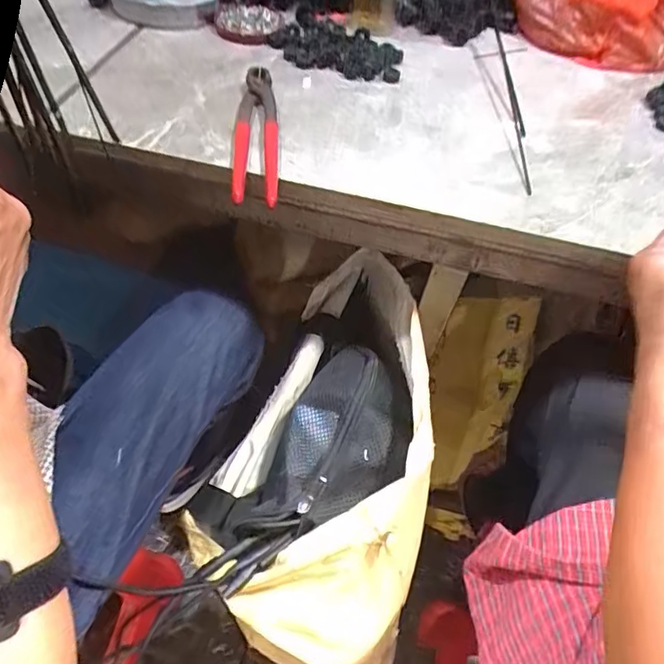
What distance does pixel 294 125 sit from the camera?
51.7 cm

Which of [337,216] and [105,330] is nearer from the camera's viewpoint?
[337,216]

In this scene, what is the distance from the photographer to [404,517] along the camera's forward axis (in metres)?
0.441

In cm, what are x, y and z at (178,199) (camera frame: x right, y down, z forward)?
(-39.1, -33.7, 134.2)

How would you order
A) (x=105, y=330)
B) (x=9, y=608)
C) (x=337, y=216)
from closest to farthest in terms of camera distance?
(x=9, y=608), (x=337, y=216), (x=105, y=330)

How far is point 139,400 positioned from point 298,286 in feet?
1.897

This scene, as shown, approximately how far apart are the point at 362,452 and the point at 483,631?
8.27 inches

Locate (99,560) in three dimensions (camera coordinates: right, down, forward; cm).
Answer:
(-18.5, 18.2, 41.8)

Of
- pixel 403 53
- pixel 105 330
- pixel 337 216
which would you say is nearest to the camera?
pixel 337 216

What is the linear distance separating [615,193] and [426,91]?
0.753 ft

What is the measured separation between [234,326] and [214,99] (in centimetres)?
23.1

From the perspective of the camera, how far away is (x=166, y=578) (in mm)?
918

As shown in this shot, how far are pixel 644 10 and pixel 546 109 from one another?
173mm

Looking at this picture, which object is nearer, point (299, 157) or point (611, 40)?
point (299, 157)

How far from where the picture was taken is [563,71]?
588 millimetres

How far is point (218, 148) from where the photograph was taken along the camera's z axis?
47.7cm

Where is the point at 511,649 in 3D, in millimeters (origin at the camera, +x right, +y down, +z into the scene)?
(158, 279, 461)

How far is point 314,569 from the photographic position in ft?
1.391

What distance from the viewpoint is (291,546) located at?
42.6 cm

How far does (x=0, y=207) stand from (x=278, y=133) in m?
0.297

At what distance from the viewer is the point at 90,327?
88.4 centimetres

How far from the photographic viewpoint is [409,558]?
1.565 feet
